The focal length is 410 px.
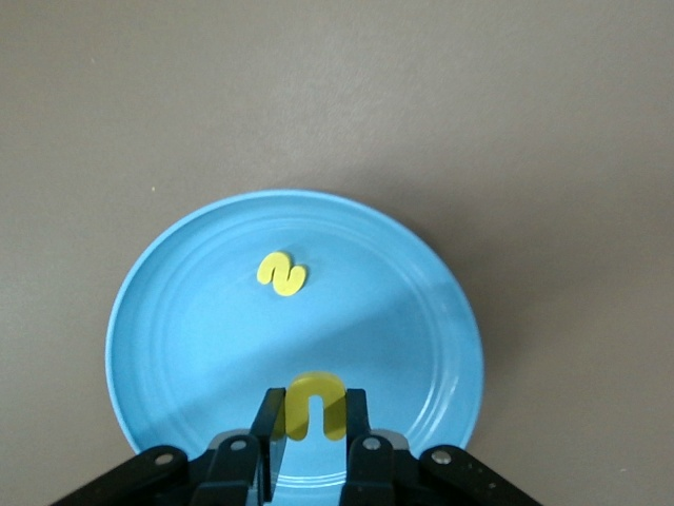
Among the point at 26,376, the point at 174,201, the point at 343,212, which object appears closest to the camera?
the point at 343,212

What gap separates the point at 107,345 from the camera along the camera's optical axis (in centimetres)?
21.0

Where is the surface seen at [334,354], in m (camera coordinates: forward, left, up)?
(0.227, 0.003, -0.054)

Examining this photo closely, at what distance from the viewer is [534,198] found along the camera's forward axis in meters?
0.211

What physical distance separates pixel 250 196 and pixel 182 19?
0.319 feet

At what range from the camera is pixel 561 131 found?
20.4 cm

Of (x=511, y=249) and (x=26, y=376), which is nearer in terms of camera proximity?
(x=511, y=249)

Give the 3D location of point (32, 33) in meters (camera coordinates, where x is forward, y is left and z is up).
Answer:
(0.206, 0.156, 0.114)

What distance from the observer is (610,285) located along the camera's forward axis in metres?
0.218

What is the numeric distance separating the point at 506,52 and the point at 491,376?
0.172 meters

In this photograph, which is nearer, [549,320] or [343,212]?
[343,212]

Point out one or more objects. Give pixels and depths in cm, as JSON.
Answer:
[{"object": "blue plate", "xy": [190, 315], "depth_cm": 22.5}]

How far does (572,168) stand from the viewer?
0.207 metres

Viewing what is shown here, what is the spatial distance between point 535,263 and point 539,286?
0.013 meters

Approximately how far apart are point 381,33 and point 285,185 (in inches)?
3.48

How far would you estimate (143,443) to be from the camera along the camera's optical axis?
224mm

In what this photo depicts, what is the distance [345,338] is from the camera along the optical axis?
0.225 m

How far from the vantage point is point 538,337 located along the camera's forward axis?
0.742ft
